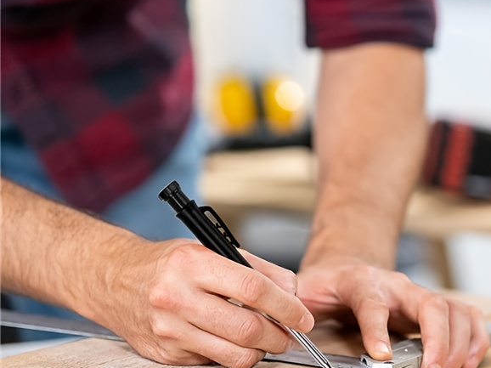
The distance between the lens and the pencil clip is 0.97 meters.
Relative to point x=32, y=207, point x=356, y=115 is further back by 0.27 meters.
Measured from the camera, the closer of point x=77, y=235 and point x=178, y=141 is point x=77, y=235.
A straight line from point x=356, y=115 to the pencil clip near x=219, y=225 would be 0.37 meters long.
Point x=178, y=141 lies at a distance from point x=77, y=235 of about 0.44 meters.
